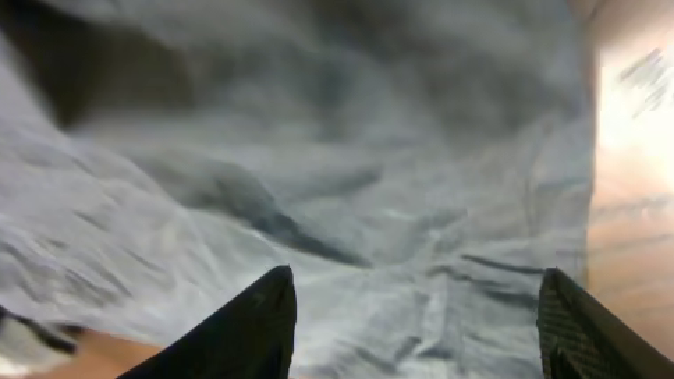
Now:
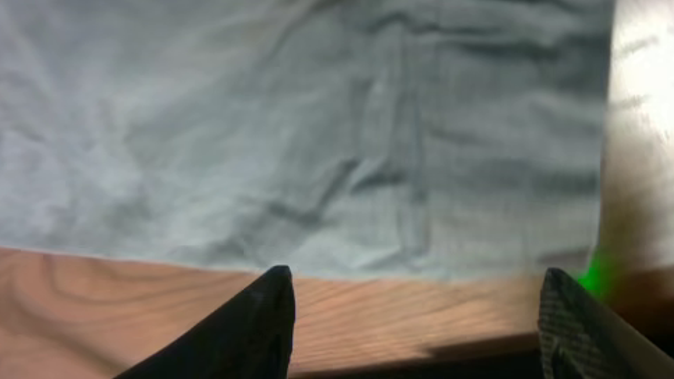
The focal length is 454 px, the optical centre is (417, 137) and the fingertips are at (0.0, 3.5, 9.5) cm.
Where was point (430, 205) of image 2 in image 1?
[469, 378]
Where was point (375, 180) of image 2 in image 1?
[432, 353]
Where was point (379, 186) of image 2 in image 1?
[435, 358]
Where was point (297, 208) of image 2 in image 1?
[378, 356]
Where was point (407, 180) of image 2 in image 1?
[453, 358]
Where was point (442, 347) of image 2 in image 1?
out of view
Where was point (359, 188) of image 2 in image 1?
[422, 356]
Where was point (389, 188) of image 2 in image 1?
[441, 361]
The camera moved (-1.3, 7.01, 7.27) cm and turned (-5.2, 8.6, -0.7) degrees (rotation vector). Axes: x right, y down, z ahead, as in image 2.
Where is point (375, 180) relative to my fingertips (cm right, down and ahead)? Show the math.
In image 1: (432, 353)
Lens distortion: small
Without the rotation = (432, 353) rotated by (5.2, -8.6, 0.7) degrees = (362, 305)
Parallax in y = 305 − 180 = 125 px
Pixels from centre = 305 − 137 = 168 px
Depth = (focal length × move down − pixels from centre × move ahead) ÷ parallax = (454 × 7.01 − 168 × 7.27) ÷ 125 = (3182.54 − 1221.36) ÷ 125 = 1961.18 ÷ 125 = 15.7 cm
Right of the camera = (x − centre x) × depth ÷ focal length = (375 − 417) × 15.7 ÷ 454 = -1.5 cm
Down from the camera = (y − centre y) × depth ÷ focal length = (180 − 137) × 15.7 ÷ 454 = 1.5 cm
Offset = (right, down, depth) − fingertips = (-1.5, 1.5, 15.7) − (0.0, 3.5, 9.5) = (-1.5, -2.0, 6.2) cm
Between the fingers? no
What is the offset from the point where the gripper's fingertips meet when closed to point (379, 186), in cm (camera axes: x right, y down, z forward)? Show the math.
In image 1: (435, 358)
Lens distortion: small
Without the rotation = (435, 358) rotated by (5.2, -8.6, 0.7) degrees = (365, 310)
Parallax in y = 310 − 186 = 124 px
Pixels from centre = 310 − 137 = 173 px
Depth = (focal length × move down − pixels from centre × move ahead) ÷ parallax = (454 × 7.01 − 173 × 7.27) ÷ 124 = (3182.54 − 1257.71) ÷ 124 = 1924.83 ÷ 124 = 15.5 cm
Right of the camera = (x − centre x) × depth ÷ focal length = (379 − 417) × 15.5 ÷ 454 = -1.3 cm
Down from the camera = (y − centre y) × depth ÷ focal length = (186 − 137) × 15.5 ÷ 454 = 1.7 cm
Offset = (right, down, depth) − fingertips = (-1.3, 1.7, 15.5) − (0.0, 3.5, 9.5) = (-1.3, -1.8, 6.0) cm
Between the fingers? no
